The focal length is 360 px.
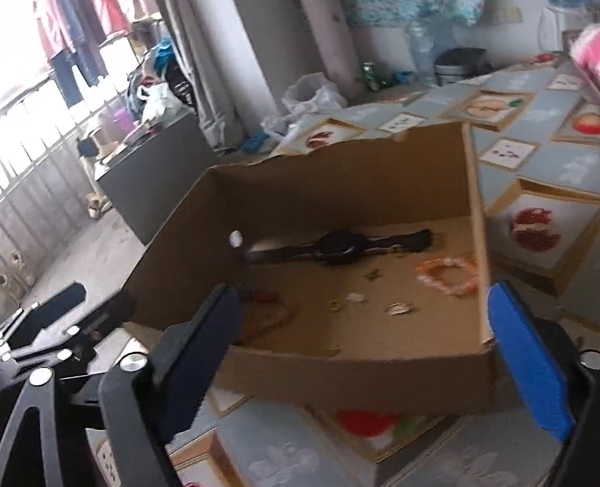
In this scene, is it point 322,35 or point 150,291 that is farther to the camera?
point 322,35

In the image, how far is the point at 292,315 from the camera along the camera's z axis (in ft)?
1.129

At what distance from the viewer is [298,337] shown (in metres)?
0.320

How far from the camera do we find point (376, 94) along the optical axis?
6.368 feet

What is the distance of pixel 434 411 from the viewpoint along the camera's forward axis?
20.5 centimetres

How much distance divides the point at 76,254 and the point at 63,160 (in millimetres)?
730

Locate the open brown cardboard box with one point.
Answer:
(355, 363)

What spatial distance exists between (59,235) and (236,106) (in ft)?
5.037

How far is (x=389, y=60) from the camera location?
1.980m

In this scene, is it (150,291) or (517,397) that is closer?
(517,397)

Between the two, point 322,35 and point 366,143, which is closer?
point 366,143

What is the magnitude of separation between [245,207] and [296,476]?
0.987 ft

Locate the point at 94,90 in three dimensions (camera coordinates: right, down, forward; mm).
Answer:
(-1491, -982, 2063)

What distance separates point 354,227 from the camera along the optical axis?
0.395m

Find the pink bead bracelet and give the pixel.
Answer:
(445, 272)

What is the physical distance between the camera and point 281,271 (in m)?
0.395

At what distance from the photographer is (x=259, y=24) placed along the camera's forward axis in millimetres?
1656

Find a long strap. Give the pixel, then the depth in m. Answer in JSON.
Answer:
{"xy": [338, 246], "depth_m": 0.367}

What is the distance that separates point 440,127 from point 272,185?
19.2cm

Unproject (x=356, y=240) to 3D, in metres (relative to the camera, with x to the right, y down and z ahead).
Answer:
(0.057, -0.003, 0.361)
